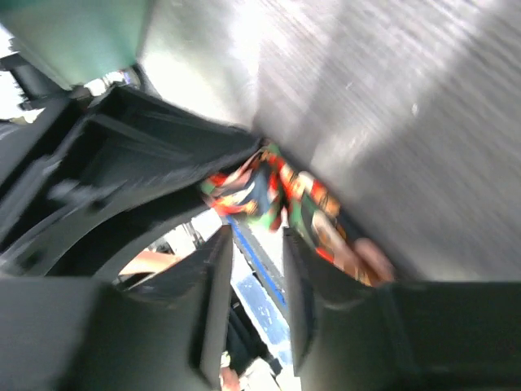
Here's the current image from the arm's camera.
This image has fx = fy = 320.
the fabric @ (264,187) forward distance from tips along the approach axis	2.4 centimetres
